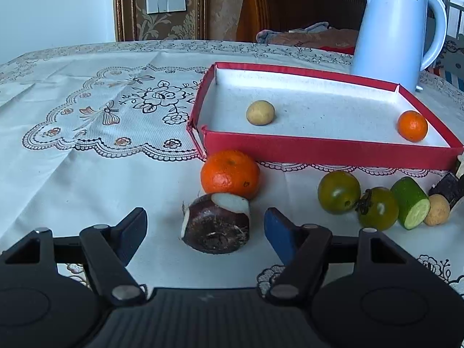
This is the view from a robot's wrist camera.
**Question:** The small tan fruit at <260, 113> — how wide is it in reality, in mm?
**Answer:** I'd say 31 mm.

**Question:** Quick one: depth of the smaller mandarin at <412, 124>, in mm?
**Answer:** Its depth is about 262 mm.

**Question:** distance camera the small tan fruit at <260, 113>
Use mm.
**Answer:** That's 286 mm.

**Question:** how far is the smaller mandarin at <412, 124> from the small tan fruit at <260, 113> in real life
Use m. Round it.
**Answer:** Looks like 0.20 m.

